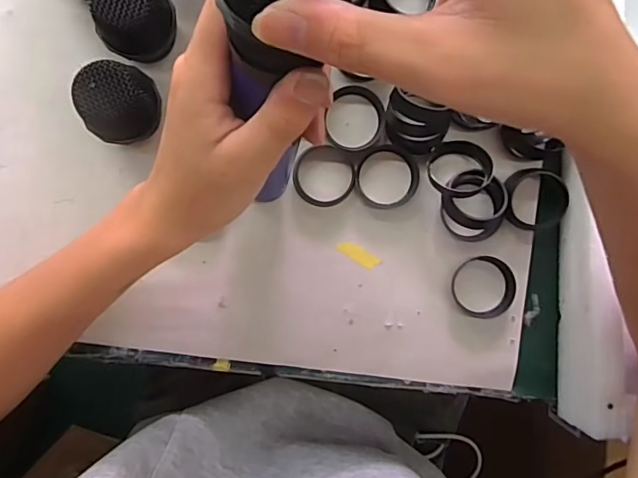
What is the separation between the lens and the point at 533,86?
0.167 m

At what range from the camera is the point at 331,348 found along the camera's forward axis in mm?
362

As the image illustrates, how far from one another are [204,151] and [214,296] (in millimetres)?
150

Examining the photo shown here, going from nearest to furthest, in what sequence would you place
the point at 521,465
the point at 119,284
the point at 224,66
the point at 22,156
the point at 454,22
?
the point at 454,22 < the point at 224,66 < the point at 119,284 < the point at 22,156 < the point at 521,465

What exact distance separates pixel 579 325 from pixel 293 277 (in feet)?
0.641

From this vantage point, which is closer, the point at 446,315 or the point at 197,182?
the point at 197,182

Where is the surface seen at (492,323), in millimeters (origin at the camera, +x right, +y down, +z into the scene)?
(125, 61, 367)

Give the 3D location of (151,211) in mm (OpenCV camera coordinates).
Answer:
(-85, -14, 258)

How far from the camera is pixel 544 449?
538 millimetres

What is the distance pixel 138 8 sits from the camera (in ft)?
0.966

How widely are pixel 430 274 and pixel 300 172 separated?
118 millimetres

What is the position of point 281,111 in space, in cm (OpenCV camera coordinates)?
(-1.5, -5.2, 20.7)

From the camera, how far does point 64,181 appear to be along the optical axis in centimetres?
34.8

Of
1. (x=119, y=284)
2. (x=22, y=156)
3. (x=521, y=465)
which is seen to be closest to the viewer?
(x=119, y=284)

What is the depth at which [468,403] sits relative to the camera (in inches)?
23.37

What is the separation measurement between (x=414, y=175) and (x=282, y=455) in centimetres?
25.2

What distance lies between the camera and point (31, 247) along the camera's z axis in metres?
0.350

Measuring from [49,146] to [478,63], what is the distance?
297 millimetres

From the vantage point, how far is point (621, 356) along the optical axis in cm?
33.0

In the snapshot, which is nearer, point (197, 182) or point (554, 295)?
point (197, 182)

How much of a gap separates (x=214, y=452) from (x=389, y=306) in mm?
169

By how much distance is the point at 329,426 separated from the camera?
1.567ft

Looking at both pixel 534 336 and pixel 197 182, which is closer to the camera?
pixel 197 182
